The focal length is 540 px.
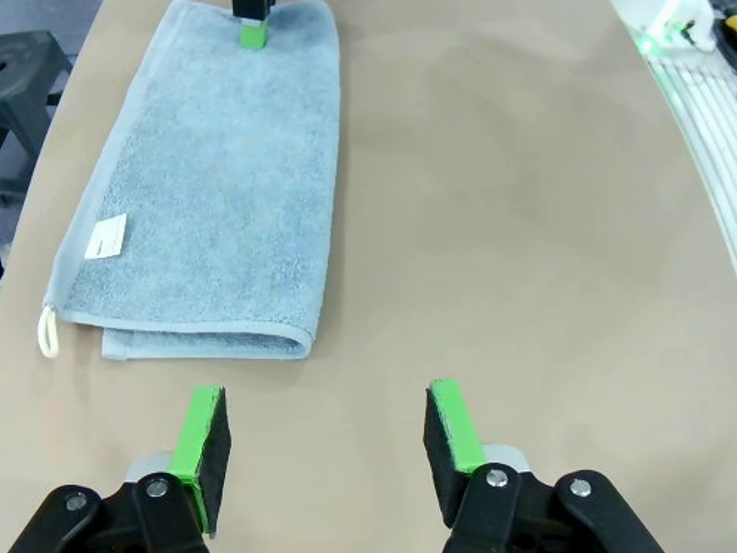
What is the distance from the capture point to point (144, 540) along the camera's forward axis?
9.0 centimetres

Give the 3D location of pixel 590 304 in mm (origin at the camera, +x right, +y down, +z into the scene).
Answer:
(163, 21, 370)

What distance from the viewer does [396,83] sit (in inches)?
17.66

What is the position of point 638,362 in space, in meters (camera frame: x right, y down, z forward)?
(0.196, 0.062, 0.354)

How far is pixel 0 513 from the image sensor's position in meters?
0.262

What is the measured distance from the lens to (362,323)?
0.346 metres

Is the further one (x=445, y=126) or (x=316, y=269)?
(x=445, y=126)

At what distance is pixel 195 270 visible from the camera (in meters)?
0.351

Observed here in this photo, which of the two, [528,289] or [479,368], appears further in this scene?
[528,289]

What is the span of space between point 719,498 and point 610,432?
4.47 inches

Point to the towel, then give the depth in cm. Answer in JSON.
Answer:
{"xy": [217, 166], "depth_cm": 39.0}

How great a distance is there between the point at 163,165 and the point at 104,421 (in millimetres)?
199

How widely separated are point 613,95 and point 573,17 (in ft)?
0.416

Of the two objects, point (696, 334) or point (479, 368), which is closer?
point (479, 368)

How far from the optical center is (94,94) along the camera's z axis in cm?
41.9

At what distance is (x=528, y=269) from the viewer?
1.238 ft

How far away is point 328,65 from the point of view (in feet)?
1.467

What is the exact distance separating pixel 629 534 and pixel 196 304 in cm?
30.6
